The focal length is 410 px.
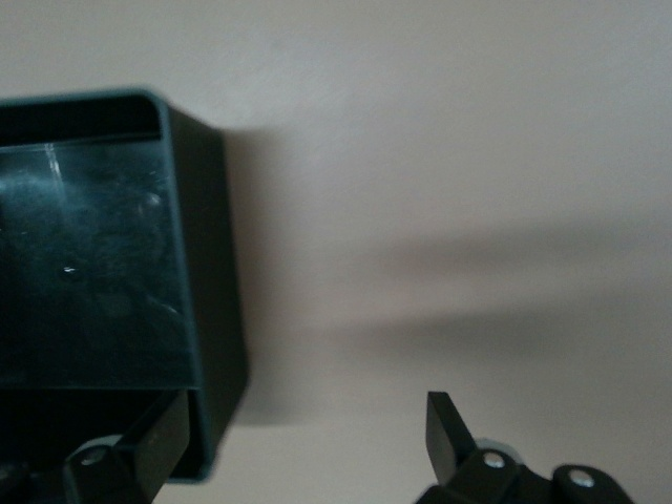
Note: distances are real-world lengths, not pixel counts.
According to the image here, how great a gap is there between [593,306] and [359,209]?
7.54 inches

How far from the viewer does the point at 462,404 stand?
12.92 inches

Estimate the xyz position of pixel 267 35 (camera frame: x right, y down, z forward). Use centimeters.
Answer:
(-5.2, -16.0, 29.6)

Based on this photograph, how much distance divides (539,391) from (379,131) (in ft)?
0.781

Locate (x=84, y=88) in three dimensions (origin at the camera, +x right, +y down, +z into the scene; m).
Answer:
(-0.199, -0.129, 0.315)

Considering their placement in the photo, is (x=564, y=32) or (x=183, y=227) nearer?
(x=183, y=227)

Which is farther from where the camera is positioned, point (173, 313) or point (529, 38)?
point (173, 313)

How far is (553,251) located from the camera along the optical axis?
0.301m

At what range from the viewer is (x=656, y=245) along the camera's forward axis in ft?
0.960

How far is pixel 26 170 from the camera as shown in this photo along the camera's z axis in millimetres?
324

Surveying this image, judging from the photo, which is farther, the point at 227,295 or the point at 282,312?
the point at 282,312

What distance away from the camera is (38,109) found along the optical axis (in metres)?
0.230

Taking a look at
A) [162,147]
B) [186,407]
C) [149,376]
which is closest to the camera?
[186,407]

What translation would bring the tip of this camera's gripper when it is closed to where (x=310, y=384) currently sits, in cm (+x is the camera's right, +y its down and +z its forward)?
(-1.3, 5.0, 17.5)

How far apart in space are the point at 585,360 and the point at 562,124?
180 mm

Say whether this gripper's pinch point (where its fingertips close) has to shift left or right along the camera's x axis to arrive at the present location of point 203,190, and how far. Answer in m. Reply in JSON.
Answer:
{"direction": "left", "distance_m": 0.076}

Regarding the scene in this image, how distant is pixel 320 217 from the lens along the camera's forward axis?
1.032 ft

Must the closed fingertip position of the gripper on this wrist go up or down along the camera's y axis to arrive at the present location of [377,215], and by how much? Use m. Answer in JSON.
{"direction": "up", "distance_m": 0.089}

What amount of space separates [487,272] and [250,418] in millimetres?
232

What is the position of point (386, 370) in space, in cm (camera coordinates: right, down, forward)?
(3.9, 9.5, 33.0)

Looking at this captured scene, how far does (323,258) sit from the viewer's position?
0.320 meters

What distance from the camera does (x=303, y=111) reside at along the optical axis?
302mm

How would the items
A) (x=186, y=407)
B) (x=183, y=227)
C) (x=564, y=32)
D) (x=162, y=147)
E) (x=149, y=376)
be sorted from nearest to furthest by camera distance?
(x=186, y=407), (x=183, y=227), (x=564, y=32), (x=162, y=147), (x=149, y=376)

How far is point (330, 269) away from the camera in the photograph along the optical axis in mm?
320

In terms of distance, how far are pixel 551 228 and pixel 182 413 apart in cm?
27.4

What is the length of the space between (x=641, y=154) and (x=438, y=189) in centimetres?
14.2

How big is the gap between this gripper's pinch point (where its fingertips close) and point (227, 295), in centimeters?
15.2
